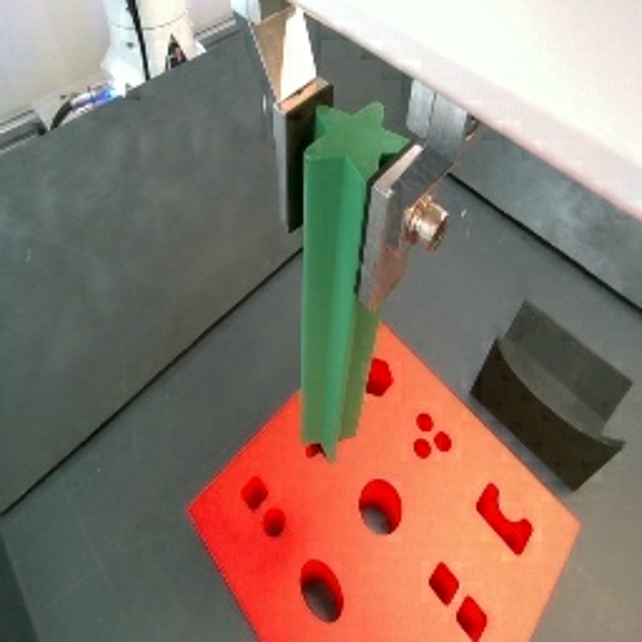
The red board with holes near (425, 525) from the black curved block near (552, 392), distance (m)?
Approx. 0.215m.
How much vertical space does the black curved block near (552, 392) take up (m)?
Approx. 0.064m.
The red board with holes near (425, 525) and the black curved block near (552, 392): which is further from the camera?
The black curved block.
